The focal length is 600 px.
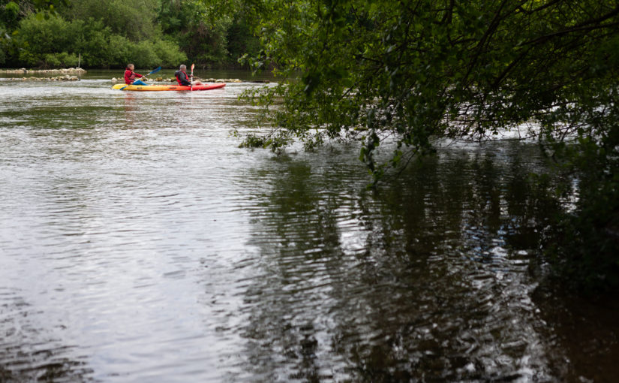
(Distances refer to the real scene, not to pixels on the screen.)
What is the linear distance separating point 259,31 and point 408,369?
8.23 meters

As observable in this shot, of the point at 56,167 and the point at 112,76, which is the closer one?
the point at 56,167

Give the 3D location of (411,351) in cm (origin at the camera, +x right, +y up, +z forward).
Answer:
(73, -113, 428)

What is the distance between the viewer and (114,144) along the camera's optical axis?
14195mm

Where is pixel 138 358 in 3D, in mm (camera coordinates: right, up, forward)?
(-1209, -1180, 4254)

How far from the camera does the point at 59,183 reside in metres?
9.91

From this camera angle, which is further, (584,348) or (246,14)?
(246,14)

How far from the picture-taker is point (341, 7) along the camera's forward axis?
522cm

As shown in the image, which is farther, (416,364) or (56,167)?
(56,167)

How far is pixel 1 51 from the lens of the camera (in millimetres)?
56281

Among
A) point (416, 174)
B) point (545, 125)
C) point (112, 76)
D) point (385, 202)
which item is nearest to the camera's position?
point (545, 125)

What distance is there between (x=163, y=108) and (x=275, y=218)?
1694 centimetres

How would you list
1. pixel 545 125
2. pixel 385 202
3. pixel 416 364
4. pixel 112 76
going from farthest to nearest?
1. pixel 112 76
2. pixel 385 202
3. pixel 545 125
4. pixel 416 364

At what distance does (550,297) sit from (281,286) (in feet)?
7.66

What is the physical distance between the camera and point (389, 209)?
8.14 meters

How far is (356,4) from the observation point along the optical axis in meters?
8.48

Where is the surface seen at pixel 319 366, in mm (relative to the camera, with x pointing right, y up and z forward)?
(67, -1193, 4117)

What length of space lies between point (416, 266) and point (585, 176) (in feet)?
11.3

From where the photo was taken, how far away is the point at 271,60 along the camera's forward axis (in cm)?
1161

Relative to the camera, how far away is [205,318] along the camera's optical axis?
4891 millimetres

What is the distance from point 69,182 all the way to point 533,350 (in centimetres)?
813

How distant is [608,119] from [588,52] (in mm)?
3579

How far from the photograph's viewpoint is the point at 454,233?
6984 millimetres
